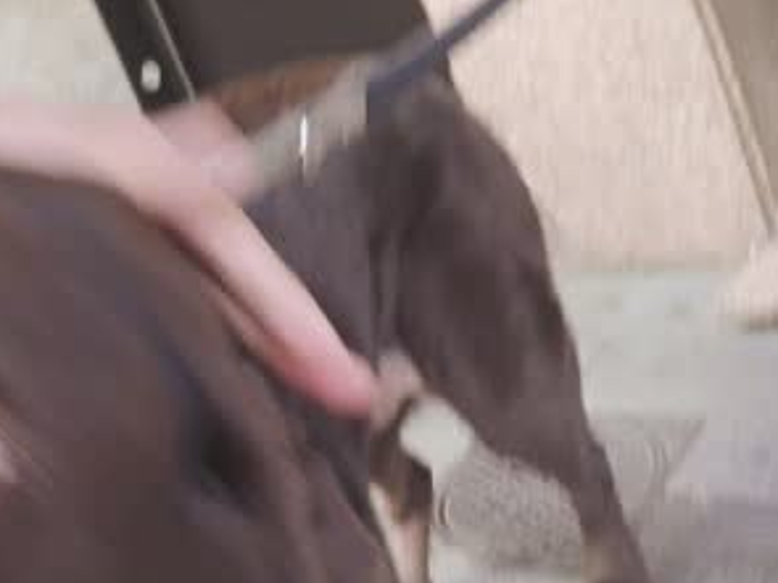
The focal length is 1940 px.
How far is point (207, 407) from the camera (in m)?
0.903
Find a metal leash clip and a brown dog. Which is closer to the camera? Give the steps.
Metal leash clip: pixel (315, 127), depth ≈ 109.4 cm
Brown dog: pixel (441, 309), depth ≈ 157.7 cm
Compare the depths: 109.4 < 157.7
Answer: metal leash clip
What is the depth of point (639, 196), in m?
2.200
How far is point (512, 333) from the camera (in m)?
1.605
